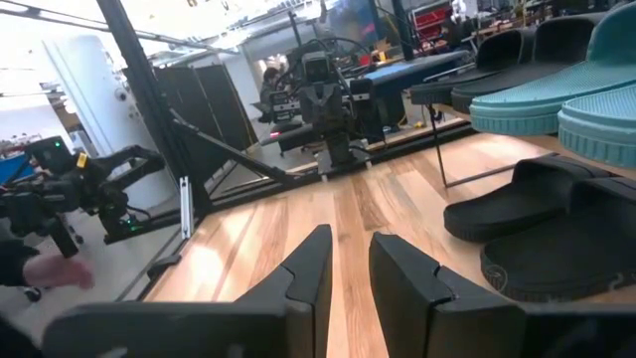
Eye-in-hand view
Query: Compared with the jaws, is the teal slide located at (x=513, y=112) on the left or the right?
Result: Pretty sure it's right.
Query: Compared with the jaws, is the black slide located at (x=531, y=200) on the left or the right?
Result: Pretty sure it's right.
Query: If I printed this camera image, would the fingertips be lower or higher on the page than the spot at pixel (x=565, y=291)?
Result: In the camera image, the fingertips appear higher than the spot at pixel (x=565, y=291).
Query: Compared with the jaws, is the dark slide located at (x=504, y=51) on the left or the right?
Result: Pretty sure it's right.
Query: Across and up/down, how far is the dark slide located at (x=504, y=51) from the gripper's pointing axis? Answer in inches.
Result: The in-plane displacement from the gripper axis to the dark slide located at (x=504, y=51) amounts to 9.2 in right and 2.6 in up.
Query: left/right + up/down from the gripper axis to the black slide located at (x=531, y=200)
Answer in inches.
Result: Move the gripper 9.4 in right and 3.9 in down.
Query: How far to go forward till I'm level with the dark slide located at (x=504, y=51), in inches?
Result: Roughly 14.2 in.
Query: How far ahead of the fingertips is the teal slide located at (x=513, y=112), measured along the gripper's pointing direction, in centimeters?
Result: Around 12.8 cm forward.
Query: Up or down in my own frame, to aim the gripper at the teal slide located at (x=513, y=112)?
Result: In the gripper's own frame, the vertical direction toward the teal slide located at (x=513, y=112) is up.
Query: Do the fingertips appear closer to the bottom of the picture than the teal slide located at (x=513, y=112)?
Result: Yes.
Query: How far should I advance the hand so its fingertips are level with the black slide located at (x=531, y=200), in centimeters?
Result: 24.9 cm more.
